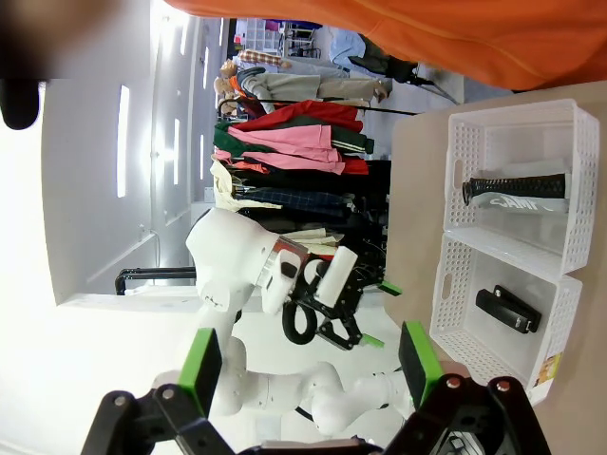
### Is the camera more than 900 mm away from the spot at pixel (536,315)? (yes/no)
No

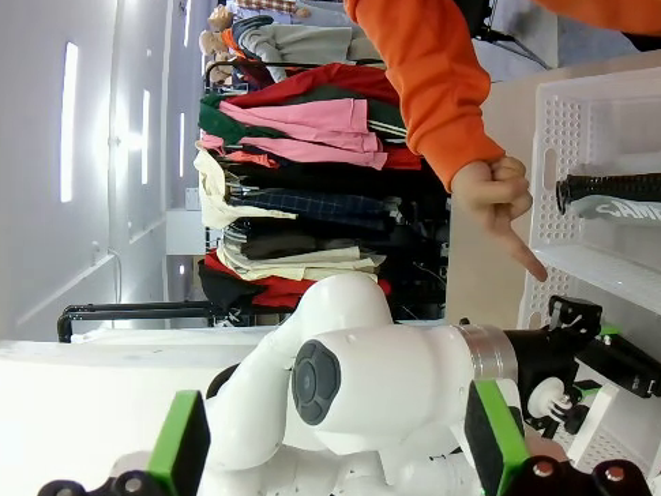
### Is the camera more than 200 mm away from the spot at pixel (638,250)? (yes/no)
Yes

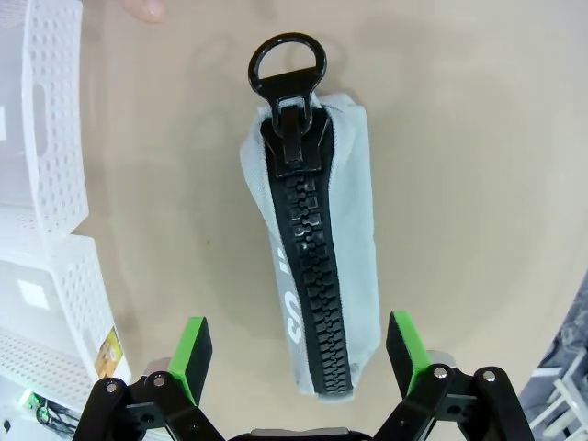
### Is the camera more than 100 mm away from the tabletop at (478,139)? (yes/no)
Yes

